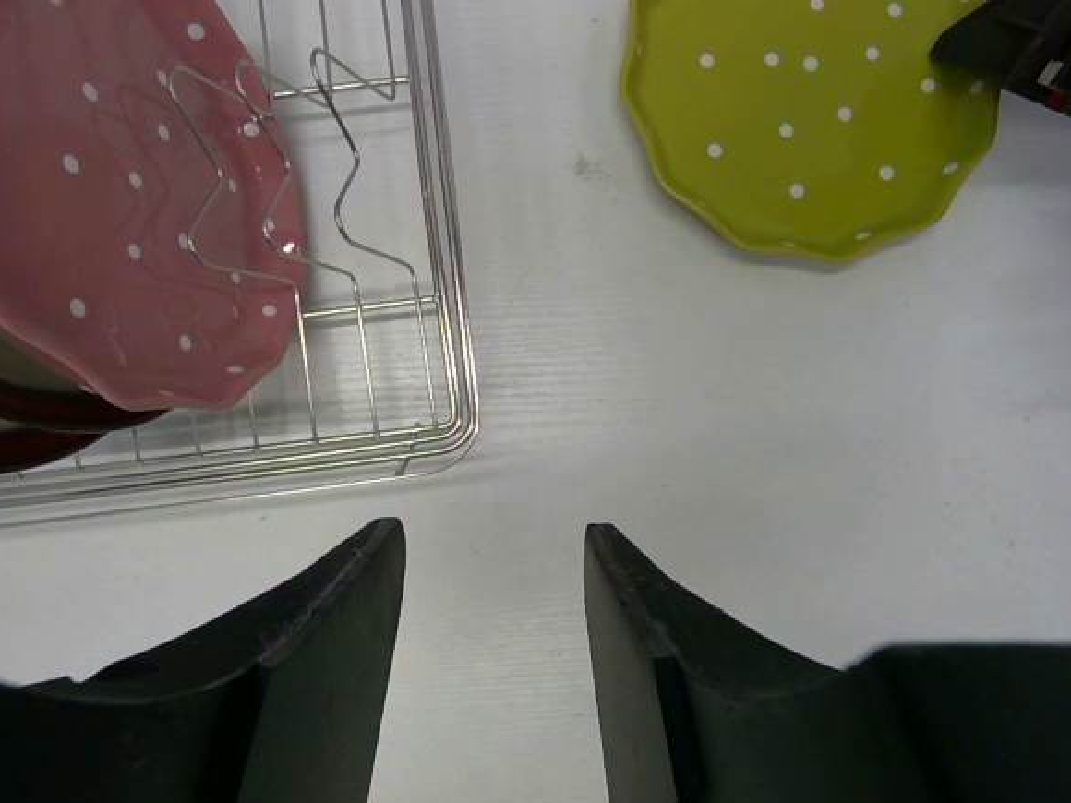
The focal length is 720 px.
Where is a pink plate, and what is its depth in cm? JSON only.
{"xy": [78, 176], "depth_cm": 25.2}
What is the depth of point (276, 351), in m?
0.34
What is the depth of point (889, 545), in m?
0.39
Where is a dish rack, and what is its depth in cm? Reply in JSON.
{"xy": [370, 401], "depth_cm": 37.4}
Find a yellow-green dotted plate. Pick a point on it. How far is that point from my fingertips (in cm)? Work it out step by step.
Where the fingertips would meet: pixel (494, 536), depth ≈ 14.9 cm
Yellow-green dotted plate: pixel (800, 120), depth ≈ 37.1 cm
Forward = object depth - fingertip depth = 37.1 - 14.9 = 22.2 cm
Right of the fingertips ≈ 15.0 cm
Down from the fingertips ≈ -19.0 cm
Total distance = sqrt(forward^2 + right^2 + down^2) = sqrt(22.2^2 + 15.0^2 + (-19.0)^2) = 32.8 cm
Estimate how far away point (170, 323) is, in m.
0.29
